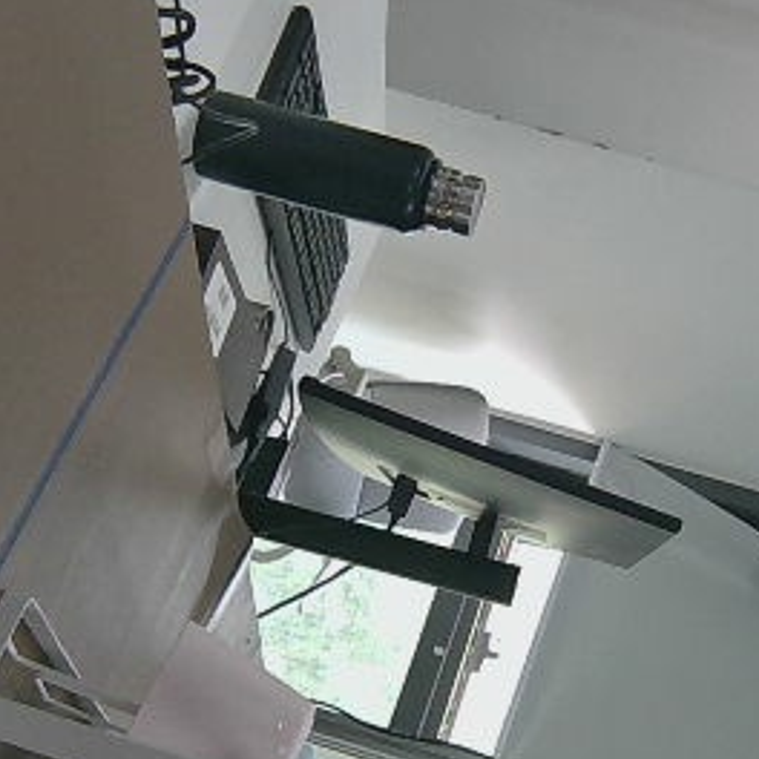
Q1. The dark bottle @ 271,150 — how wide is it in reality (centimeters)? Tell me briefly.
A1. 6.6 centimetres or so.

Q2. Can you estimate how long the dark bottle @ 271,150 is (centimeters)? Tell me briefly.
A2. 22.7 centimetres, roughly.

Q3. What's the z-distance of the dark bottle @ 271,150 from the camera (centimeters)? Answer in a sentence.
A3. Its depth is about 103.8 centimetres.

